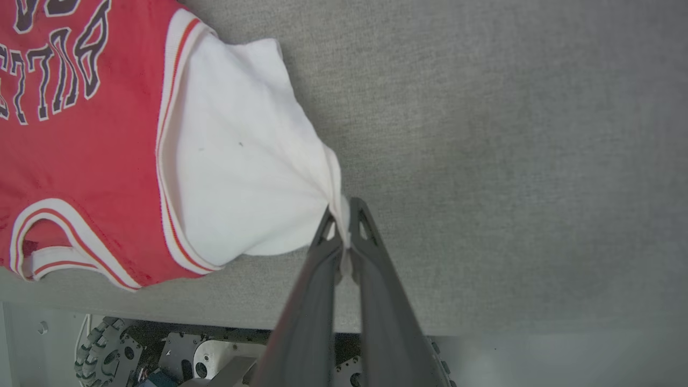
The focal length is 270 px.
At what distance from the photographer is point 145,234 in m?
0.164

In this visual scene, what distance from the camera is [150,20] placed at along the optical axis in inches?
5.74

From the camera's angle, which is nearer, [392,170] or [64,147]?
[392,170]

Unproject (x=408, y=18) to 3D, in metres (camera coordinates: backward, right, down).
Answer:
(-0.130, 0.033, -0.087)

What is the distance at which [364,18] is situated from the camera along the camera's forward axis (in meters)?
0.134

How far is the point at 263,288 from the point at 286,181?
0.268ft

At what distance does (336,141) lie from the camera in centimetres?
14.5

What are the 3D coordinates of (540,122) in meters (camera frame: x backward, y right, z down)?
(-0.124, 0.096, -0.033)

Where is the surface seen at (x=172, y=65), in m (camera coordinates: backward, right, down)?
(-0.142, -0.093, -0.069)

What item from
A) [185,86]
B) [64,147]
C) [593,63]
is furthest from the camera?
[64,147]

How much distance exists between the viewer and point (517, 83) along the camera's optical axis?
0.405 feet

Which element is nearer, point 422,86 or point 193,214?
point 422,86

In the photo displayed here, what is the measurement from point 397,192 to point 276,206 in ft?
0.218

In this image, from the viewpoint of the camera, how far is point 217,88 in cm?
14.0

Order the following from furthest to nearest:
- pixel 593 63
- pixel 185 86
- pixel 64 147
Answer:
pixel 64 147
pixel 185 86
pixel 593 63

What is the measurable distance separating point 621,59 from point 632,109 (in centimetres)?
2.4

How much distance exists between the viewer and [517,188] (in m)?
0.132

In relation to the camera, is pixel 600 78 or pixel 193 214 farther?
pixel 193 214

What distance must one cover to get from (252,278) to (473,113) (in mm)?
164

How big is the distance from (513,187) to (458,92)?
0.184 feet

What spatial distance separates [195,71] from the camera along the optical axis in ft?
0.466

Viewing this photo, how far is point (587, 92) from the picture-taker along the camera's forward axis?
0.385 ft

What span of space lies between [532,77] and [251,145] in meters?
0.143
